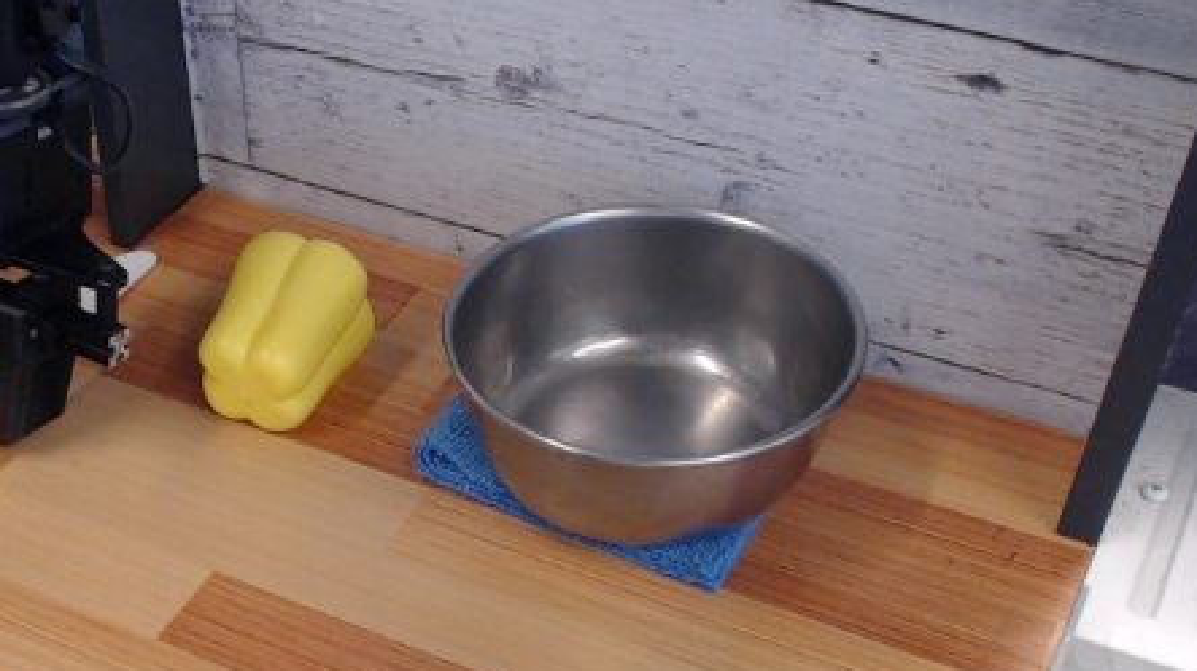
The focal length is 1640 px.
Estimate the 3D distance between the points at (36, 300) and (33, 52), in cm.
7.2
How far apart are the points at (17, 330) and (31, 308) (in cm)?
0.8
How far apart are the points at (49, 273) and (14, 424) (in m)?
0.06
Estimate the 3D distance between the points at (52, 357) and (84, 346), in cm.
1.5
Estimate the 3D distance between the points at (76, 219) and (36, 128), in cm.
3.6
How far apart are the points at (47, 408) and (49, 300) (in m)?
0.05
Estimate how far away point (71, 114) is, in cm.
49.1
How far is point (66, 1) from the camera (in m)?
0.47
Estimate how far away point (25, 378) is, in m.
0.50
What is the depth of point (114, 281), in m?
0.48
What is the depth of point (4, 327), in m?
0.49
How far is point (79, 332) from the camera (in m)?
0.49
